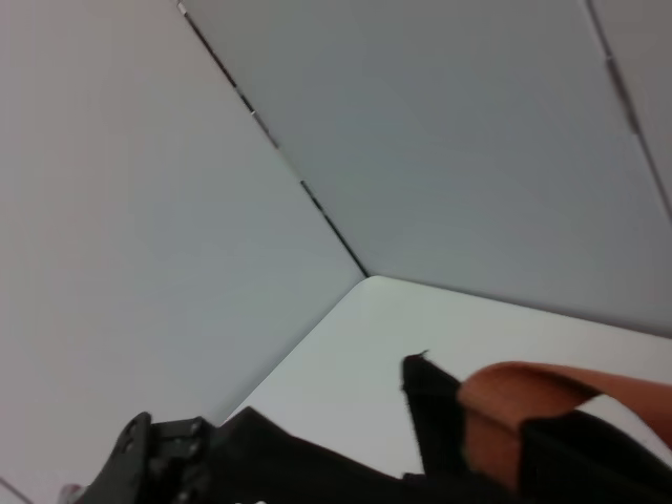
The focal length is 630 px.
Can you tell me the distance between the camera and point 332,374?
61.6 cm

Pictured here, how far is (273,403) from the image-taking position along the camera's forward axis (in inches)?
25.02

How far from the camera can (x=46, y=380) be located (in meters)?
0.599

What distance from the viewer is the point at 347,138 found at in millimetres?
550

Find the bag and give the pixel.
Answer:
(431,411)

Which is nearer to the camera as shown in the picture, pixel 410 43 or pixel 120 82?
pixel 410 43

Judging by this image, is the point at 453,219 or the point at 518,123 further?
the point at 453,219

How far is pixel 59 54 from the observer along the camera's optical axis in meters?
0.577

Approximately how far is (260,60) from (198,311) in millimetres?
264

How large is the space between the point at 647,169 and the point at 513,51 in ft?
0.311

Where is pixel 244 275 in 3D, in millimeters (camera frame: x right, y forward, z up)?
(-108, 689, -24)

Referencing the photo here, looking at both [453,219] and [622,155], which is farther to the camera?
[453,219]

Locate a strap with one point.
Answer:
[525,403]

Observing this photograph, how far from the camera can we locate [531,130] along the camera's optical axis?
382 millimetres

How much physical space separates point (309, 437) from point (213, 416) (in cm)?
16.3

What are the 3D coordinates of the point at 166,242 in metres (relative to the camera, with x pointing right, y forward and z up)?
(-0.178, 0.643, 0.012)

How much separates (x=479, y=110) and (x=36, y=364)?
1.503 feet

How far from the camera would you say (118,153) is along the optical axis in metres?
0.612

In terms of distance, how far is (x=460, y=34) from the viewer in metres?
0.370
